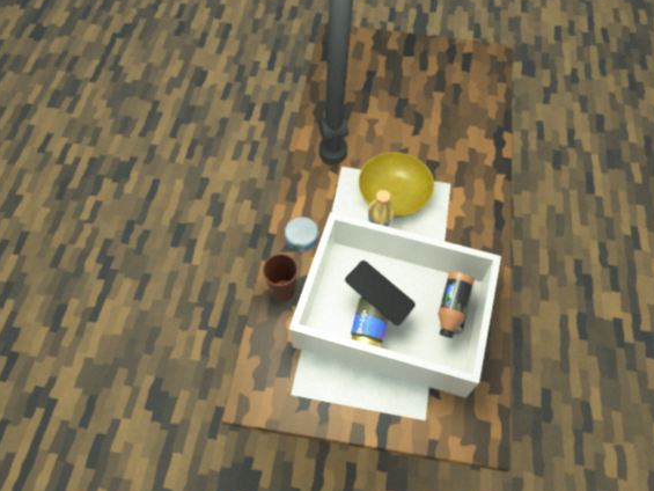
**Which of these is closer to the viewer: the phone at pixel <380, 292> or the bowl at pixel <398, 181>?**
the phone

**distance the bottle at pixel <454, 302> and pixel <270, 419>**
about 0.47 metres

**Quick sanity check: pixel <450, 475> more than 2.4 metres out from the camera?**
no

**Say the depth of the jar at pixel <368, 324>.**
about 1.21 metres

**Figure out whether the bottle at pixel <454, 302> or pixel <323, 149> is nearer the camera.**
the bottle at pixel <454, 302>

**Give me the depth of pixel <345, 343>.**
about 1.16 metres

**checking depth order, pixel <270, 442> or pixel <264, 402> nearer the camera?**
pixel <264, 402>

